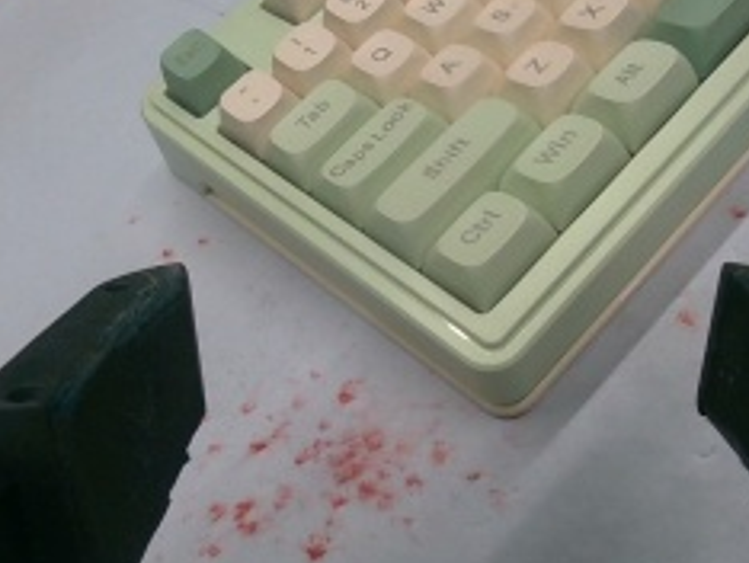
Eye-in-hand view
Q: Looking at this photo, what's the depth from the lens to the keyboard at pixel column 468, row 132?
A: about 14.9 cm
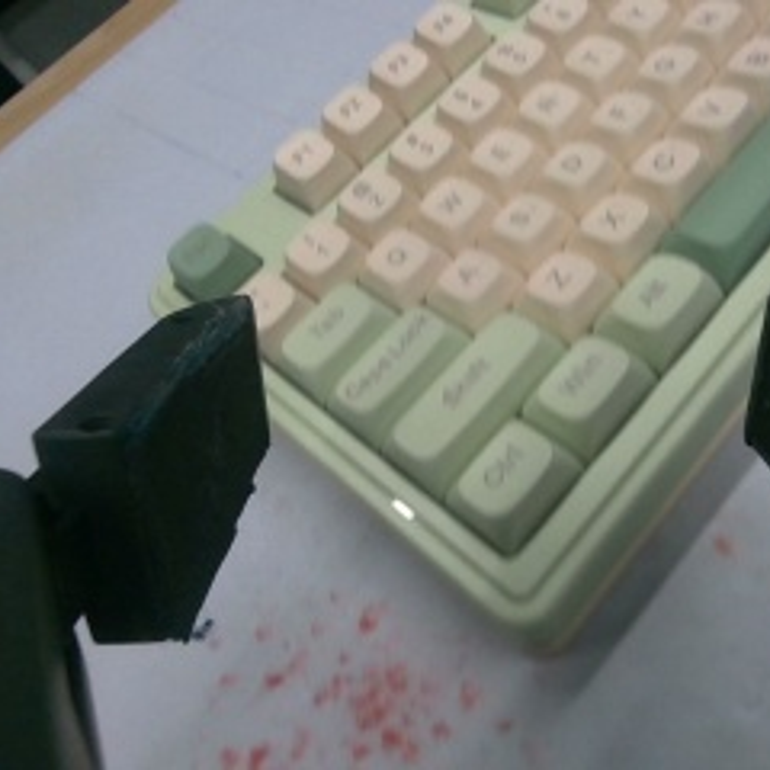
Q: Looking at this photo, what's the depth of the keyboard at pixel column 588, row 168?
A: about 16.1 cm
